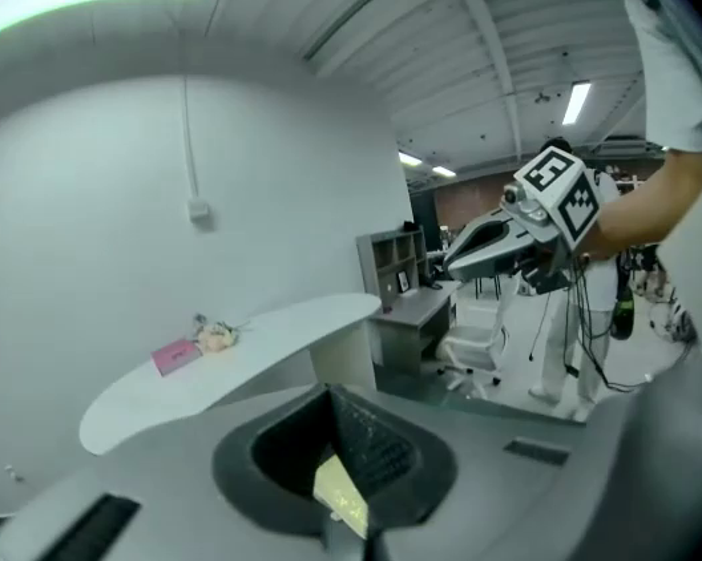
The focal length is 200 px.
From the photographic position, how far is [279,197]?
1060 mm

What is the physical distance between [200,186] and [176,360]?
0.783m

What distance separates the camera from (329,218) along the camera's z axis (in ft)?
4.305

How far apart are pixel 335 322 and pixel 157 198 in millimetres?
952

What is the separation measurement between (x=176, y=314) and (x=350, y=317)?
76.7 cm

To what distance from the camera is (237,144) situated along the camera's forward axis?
2.845 ft

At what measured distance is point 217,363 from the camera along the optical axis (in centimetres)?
51.8

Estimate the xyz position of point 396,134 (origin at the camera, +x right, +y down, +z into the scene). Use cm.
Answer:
(82.7, -249.9, 302.1)

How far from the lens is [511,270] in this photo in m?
0.203

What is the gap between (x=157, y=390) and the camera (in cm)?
38.2

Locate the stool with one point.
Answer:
[339, 492]

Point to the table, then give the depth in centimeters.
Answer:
[266, 339], 65.0 centimeters

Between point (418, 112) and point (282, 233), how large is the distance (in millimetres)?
2824

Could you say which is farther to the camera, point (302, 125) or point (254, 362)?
point (302, 125)

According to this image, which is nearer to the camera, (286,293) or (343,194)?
(286,293)

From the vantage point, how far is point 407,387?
1.265 meters

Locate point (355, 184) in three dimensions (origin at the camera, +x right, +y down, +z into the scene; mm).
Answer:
(45, -762, 1505)

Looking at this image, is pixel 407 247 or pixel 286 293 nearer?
pixel 286 293

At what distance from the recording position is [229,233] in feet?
2.857
